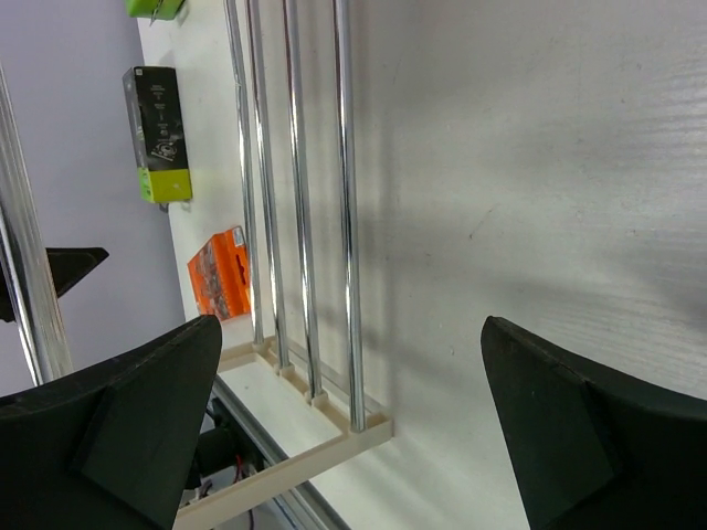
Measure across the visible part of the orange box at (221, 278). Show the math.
Actual span: about 9.6 cm
Edge pixels: (212, 237), (231, 317)
Apparent span = sqrt((231 - 212)^2 + (317 - 237)^2) = 82 px
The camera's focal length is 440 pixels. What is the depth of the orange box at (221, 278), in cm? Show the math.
Depth = focal length * actual span / apparent span = 440 * 9.6 / 82 = 51.5 cm
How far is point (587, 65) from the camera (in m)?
0.155
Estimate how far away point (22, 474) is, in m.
0.061
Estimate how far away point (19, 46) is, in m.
0.683
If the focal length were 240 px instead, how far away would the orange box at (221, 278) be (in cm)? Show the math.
Depth = focal length * actual span / apparent span = 240 * 9.6 / 82 = 28.1 cm
